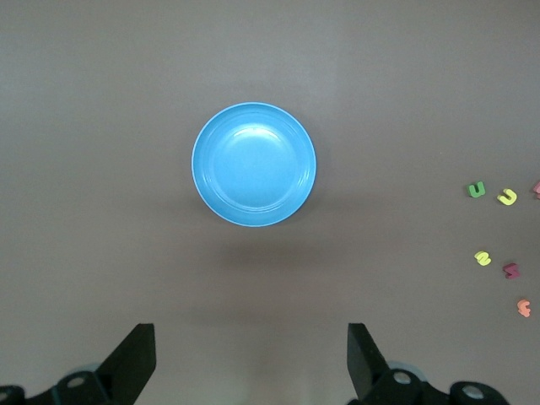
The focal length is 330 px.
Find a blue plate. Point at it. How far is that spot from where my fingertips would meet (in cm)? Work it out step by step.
Where the fingertips would meet: pixel (252, 329), depth ≈ 16.4 cm
Blue plate: pixel (254, 164), depth ≈ 53.9 cm
Ahead = object depth - fingertip depth = 53.9 - 16.4 = 37.5 cm
Right of the fingertips ≈ -2.0 cm
Down from the fingertips ≈ -13.0 cm
Total distance = sqrt(ahead^2 + right^2 + down^2) = sqrt(37.5^2 + (-2.0)^2 + (-13.0)^2) = 39.7 cm
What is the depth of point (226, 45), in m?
0.505
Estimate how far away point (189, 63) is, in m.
0.511
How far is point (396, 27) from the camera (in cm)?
49.4
